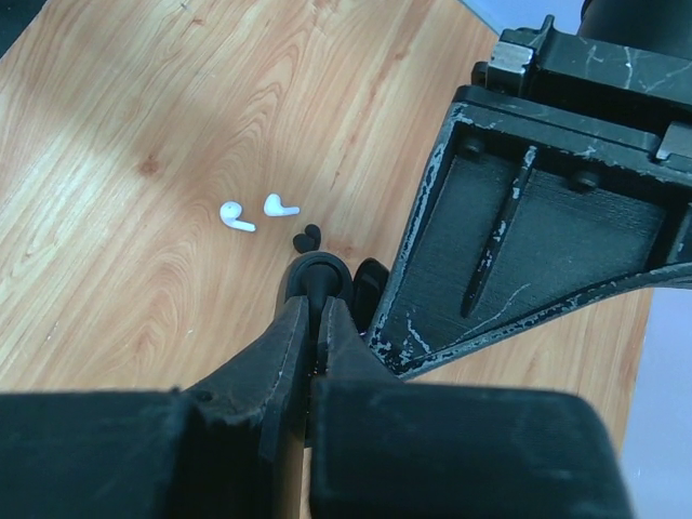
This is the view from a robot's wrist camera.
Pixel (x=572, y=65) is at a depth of 11 centimetres.
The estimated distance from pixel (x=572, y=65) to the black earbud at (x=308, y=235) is 29 centimetres.
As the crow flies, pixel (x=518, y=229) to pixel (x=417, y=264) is 3 centimetres.
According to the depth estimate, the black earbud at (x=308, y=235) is 39 centimetres from the camera.
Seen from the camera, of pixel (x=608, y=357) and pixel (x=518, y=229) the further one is pixel (x=608, y=357).
